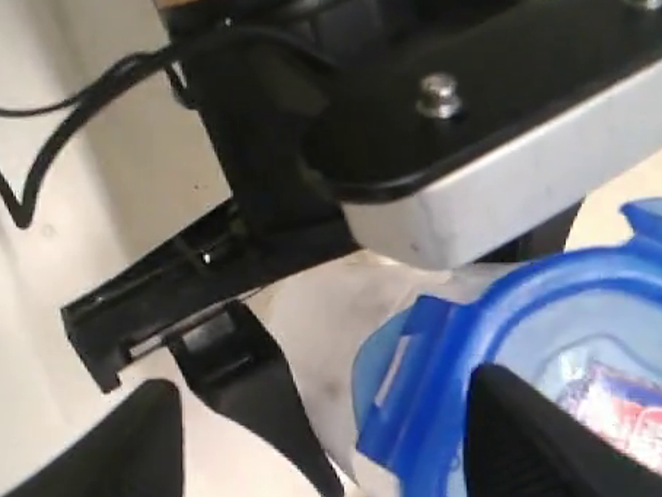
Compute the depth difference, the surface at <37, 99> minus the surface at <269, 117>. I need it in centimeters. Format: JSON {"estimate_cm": 11.8}
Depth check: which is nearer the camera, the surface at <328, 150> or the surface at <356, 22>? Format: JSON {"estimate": "surface at <328, 150>"}
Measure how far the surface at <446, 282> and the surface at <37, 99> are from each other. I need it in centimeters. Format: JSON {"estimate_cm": 18.5}
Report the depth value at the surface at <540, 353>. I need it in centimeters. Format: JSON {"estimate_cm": 13.6}
